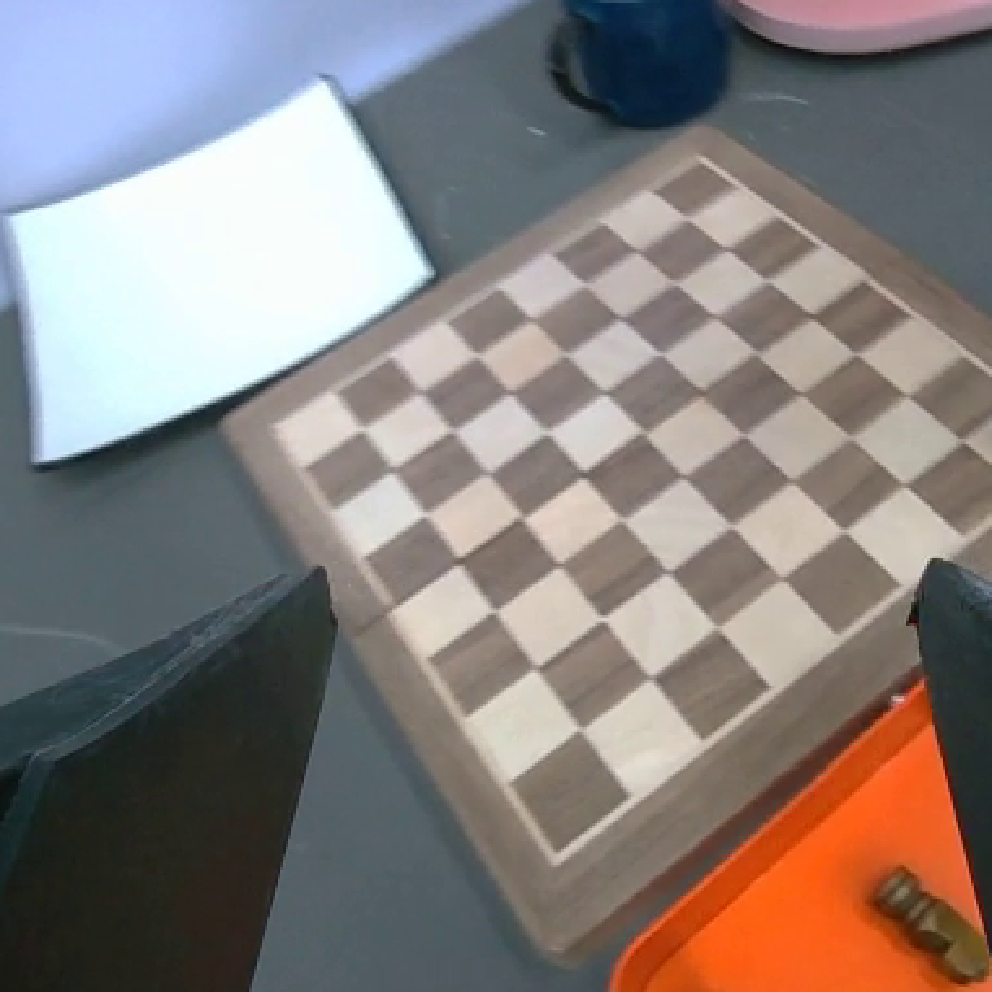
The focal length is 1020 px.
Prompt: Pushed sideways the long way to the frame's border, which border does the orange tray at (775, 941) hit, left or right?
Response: Left.

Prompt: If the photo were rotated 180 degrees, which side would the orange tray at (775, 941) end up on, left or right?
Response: Left.

